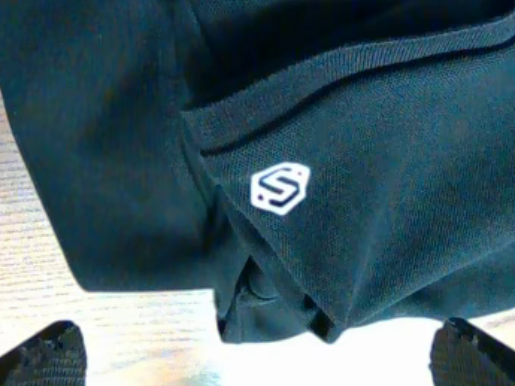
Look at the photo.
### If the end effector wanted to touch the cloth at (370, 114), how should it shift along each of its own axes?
In the end effector's own frame, reaching the cloth at (370, 114) takes a move of 34 millimeters to the right, 24 millimeters up and 68 millimeters forward.

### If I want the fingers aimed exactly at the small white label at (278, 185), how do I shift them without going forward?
That's 6 millimeters to the right and 3 millimeters up.

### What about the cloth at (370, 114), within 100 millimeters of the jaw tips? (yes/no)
yes

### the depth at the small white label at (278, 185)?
I'd say 151 millimeters.

